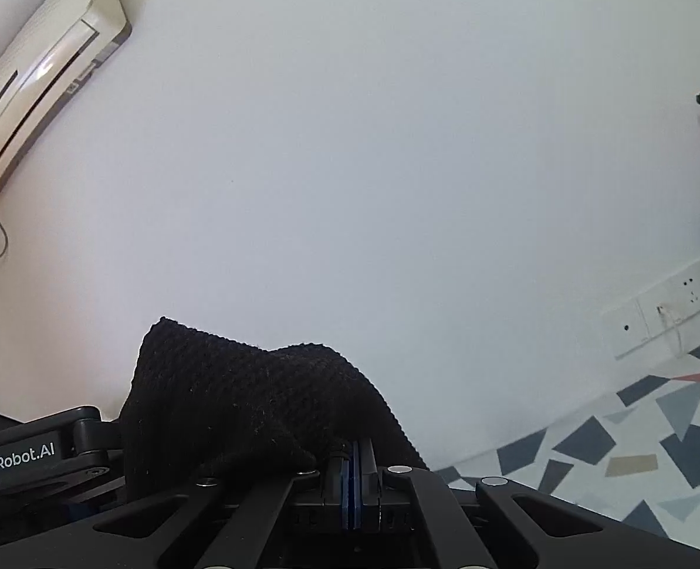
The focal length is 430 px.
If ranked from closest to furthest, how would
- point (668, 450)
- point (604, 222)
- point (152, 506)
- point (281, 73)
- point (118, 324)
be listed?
point (152, 506)
point (668, 450)
point (604, 222)
point (281, 73)
point (118, 324)

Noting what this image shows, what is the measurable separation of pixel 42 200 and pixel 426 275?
1.172 metres

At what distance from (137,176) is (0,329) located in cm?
83.6

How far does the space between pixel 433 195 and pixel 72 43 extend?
3.537 feet

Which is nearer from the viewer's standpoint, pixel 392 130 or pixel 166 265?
pixel 392 130

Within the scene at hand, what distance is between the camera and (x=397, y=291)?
0.863m

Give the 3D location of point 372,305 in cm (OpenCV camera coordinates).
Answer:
(4.4, 4.1, 87.8)

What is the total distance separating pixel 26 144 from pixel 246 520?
1.605 metres

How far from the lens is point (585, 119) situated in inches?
28.63

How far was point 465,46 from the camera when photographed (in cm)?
77.3

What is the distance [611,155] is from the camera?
0.723 metres

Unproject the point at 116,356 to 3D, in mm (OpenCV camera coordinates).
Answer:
(-608, 172, 1026)

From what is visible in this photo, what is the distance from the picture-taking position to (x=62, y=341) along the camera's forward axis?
1096mm

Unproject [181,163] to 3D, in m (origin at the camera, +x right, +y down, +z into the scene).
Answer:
(-0.393, -0.295, 0.970)

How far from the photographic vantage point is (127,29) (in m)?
1.010

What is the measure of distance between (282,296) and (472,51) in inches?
25.35

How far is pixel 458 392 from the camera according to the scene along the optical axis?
84.0cm

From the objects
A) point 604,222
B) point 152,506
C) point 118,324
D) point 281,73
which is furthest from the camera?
point 118,324

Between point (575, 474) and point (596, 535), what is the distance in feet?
2.104

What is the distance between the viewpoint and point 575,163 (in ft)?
2.457

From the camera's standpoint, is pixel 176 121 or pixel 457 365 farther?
pixel 176 121

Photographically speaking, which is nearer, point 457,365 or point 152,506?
point 152,506

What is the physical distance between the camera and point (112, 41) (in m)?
1.010
